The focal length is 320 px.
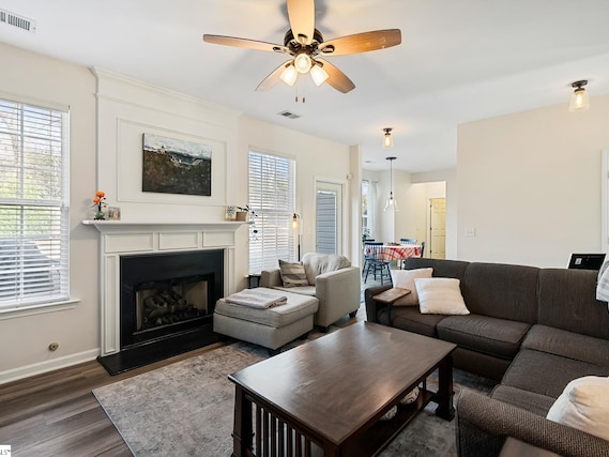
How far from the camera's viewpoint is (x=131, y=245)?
10.7 ft

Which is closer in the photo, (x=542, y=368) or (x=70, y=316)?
(x=542, y=368)

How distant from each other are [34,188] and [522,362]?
3.94m

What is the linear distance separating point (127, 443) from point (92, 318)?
161cm

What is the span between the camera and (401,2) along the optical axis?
6.64ft

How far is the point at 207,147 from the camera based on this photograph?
12.8 ft

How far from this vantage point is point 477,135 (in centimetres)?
432

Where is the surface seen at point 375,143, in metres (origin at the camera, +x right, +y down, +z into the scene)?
(1.31, -1.56, 5.79)

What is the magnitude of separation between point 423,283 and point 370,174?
615 centimetres

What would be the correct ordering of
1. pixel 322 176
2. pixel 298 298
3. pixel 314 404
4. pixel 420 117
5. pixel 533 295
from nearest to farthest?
pixel 314 404
pixel 533 295
pixel 298 298
pixel 420 117
pixel 322 176

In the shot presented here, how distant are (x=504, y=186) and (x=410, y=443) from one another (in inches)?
140

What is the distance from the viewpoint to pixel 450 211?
25.7ft

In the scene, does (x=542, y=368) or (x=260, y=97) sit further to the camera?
(x=260, y=97)

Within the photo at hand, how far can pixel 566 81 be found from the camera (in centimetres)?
310

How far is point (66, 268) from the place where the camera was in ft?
9.75

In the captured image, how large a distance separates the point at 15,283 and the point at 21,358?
2.06 feet

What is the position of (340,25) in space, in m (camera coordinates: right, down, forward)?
(0.27, -1.46, 2.27)

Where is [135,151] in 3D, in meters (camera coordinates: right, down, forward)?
(-1.74, -0.80, 3.35)

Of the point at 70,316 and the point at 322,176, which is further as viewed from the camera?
the point at 322,176

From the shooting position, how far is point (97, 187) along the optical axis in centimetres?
310

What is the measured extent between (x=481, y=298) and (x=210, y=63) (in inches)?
129

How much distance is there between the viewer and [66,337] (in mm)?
2952

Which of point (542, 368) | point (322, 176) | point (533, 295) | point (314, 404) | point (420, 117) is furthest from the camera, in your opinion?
point (322, 176)
